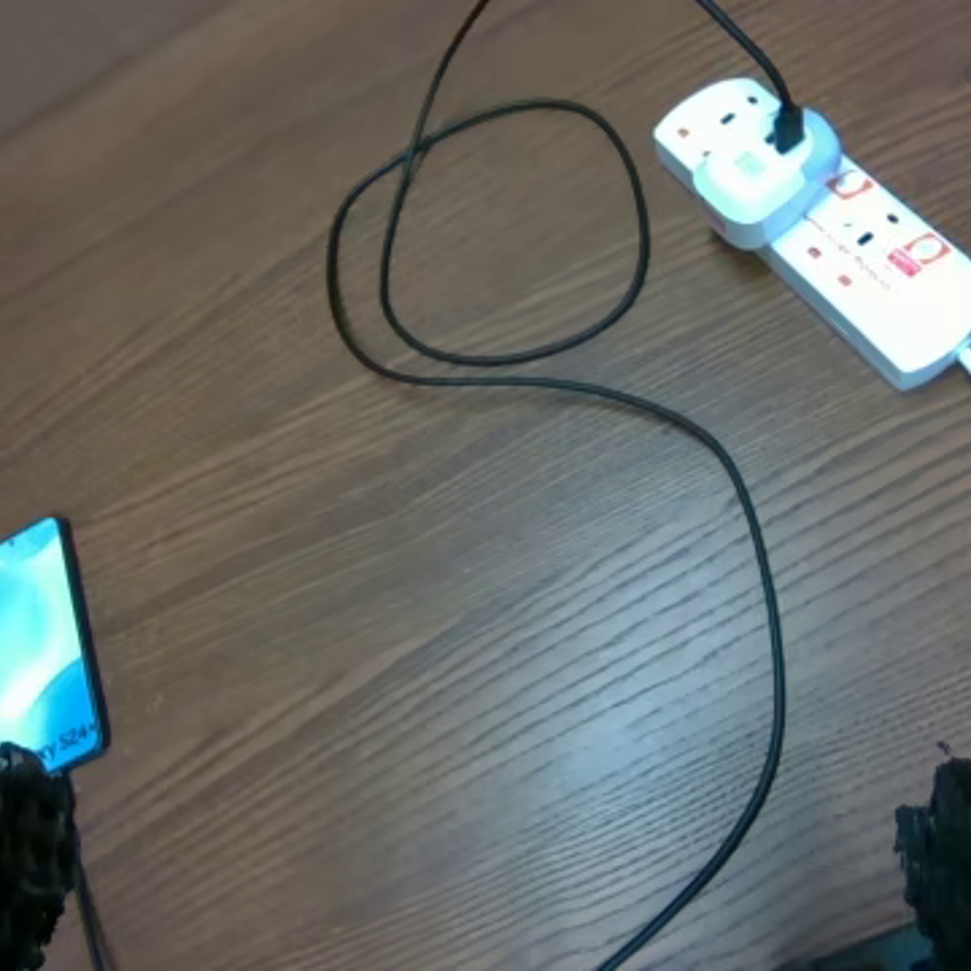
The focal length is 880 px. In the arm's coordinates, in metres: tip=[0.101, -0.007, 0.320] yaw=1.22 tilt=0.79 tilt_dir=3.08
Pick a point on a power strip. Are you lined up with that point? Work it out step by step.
Power strip: at (864, 257)
Going straight down, the gripper lands at: (701, 780)
Gap right in the picture ≈ 0.095 m
Gap up in the picture ≈ 0.247 m
Picture right, in the arm's axes = (cos(yaw), sin(yaw)) = (cos(1.22), sin(1.22)) = (0.344, 0.939)
Picture up, in the arm's axes = (-sin(yaw), cos(yaw)) = (-0.939, 0.344)
Move = gap right * picture right + gap up * picture up = 0.095 * (0.344, 0.939) + 0.247 * (-0.939, 0.344) = (-0.199, 0.174) m
New position = tip + move = (0.101, -0.007) + (-0.199, 0.174) = (-0.098, 0.167) m
Length of the move = sqrt((-0.199)^2 + 0.174^2) = 0.264 m
Lined up (within 0.02 m)? 0.264 >= 0.02, so no
